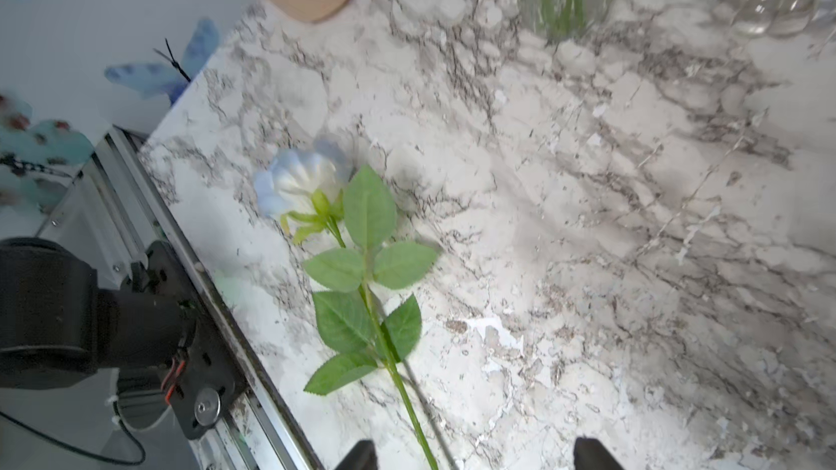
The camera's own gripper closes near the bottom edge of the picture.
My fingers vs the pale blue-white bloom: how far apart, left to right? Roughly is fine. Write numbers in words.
left by five inches
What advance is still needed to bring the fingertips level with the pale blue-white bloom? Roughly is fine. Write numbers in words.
seven inches
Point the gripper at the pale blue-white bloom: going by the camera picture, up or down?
up
